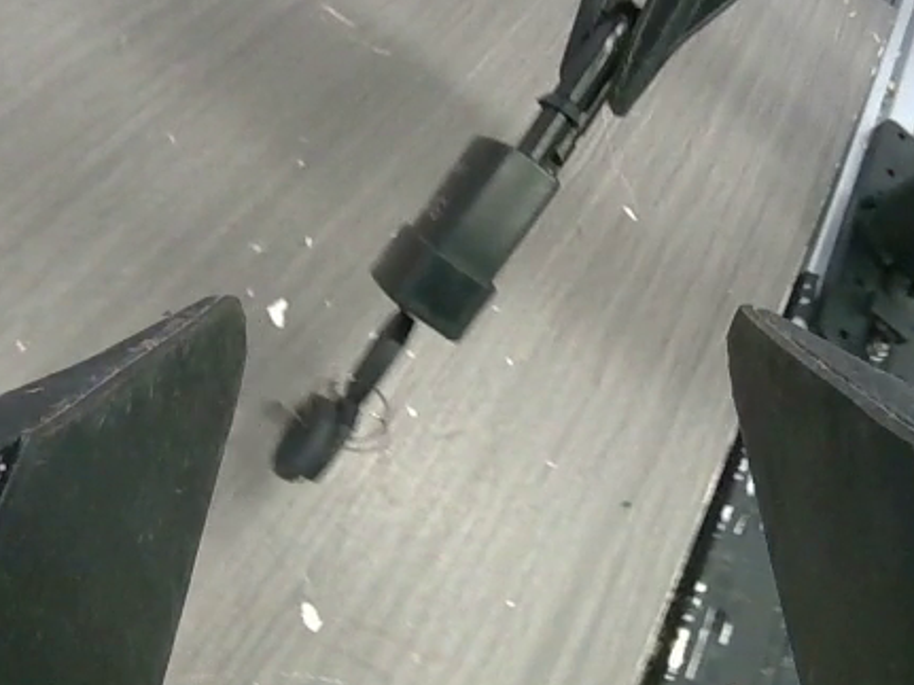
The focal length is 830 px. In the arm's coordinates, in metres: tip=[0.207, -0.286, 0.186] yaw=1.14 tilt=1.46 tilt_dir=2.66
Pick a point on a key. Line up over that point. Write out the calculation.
Key: at (323, 431)
Where the gripper would land: (282, 518)
Gap right in the image ≈ -0.005 m (as if seen from straight overhead; perspective puts the point's pixel right of the landing spot)
Gap up in the image ≈ 0.009 m
Image right, in the arm's axes = (cos(yaw), sin(yaw)) = (cos(1.14), sin(1.14)) = (0.418, 0.909)
Image up, in the arm's axes = (-sin(yaw), cos(yaw)) = (-0.909, 0.418)
Move = gap right × image right + gap up × image up = -0.005 × (0.418, 0.909) + 0.009 × (-0.909, 0.418) = (-0.010, -0.001) m
Goal = tip + move = (0.207, -0.286) + (-0.010, -0.001) = (0.197, -0.287) m
Length of the move = √((-0.010)² + (-0.001)²) = 0.010 m
Lined up to begin with (within 0.02 m)? 0.010 < 0.02, so yes
